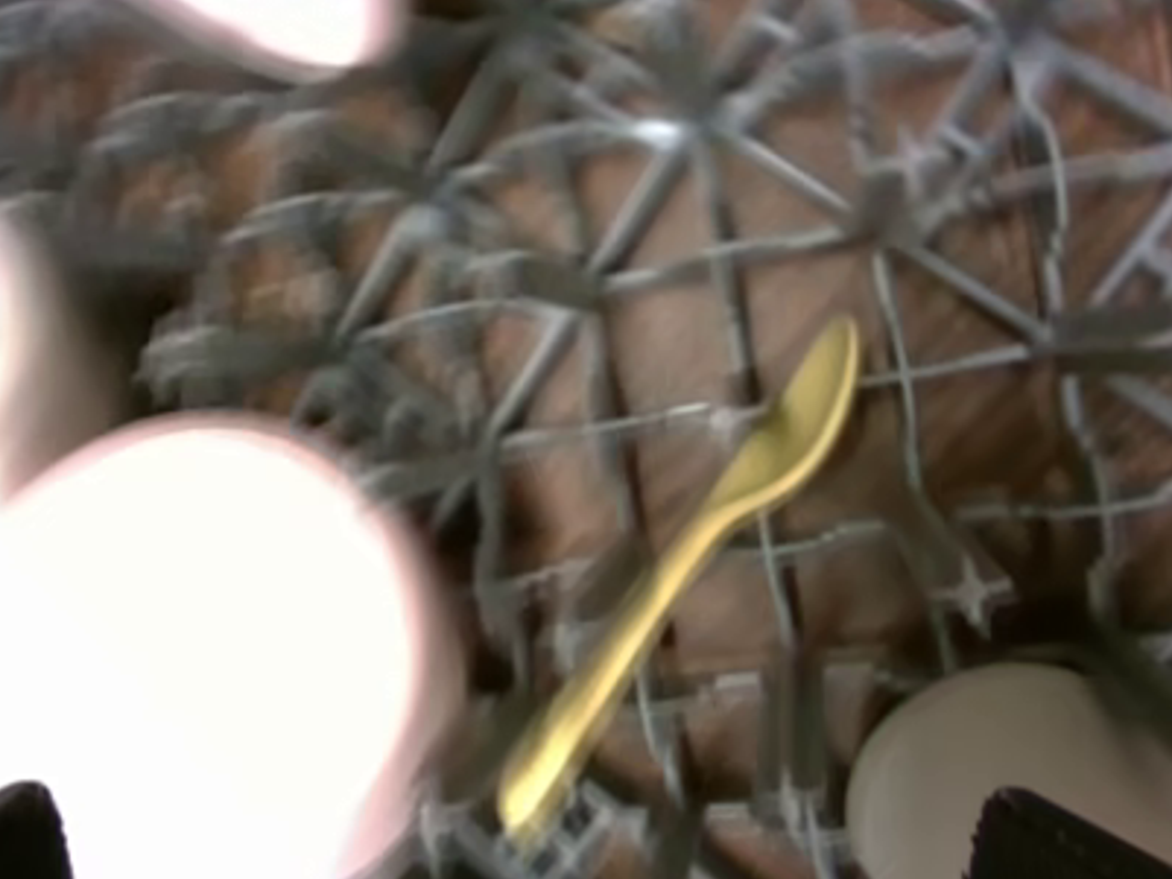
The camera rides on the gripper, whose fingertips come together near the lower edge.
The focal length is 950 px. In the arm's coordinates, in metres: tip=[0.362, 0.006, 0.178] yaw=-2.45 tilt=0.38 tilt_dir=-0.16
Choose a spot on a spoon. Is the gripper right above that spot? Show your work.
Spoon: pixel (787, 448)
Spot straight below the gripper: (675, 539)
Error right in the picture ≈ 0.027 m
Error up in the picture ≈ 0.025 m
Picture right, in the arm's axes = (cos(yaw), sin(yaw)) = (cos(-2.45), sin(-2.45)) = (-0.770, -0.638)
Picture up, in the arm's axes = (-sin(yaw), cos(yaw)) = (0.638, -0.770)
Move = error right × picture right + error up × picture up = 0.027 × (-0.770, -0.638) + 0.025 × (0.638, -0.770) = (-0.005, -0.036) m
Target = tip + move = (0.362, 0.006) + (-0.005, -0.036) = (0.357, -0.030) m
Distance to move = √((-0.005)² + (-0.036)²) = 0.036 m
Lined up (within 0.02 m)? 0.036 ≥ 0.02, so no
